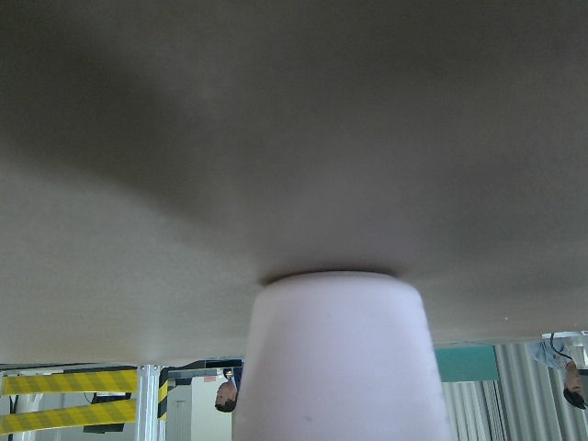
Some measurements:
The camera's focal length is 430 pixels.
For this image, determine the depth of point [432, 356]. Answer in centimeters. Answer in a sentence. The range from the camera to point [432, 356] is 10.3 cm.
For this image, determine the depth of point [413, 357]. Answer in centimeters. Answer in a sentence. The range from the camera to point [413, 357] is 9.5 cm.
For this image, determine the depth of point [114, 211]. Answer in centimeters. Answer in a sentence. The range from the camera to point [114, 211] is 7.6 cm.
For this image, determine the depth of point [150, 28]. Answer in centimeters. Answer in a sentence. The range from the camera to point [150, 28] is 3.8 cm.
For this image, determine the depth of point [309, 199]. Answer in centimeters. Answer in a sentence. The range from the camera to point [309, 199] is 7.6 cm.
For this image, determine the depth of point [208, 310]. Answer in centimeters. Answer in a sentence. The range from the camera to point [208, 310] is 20.4 cm.
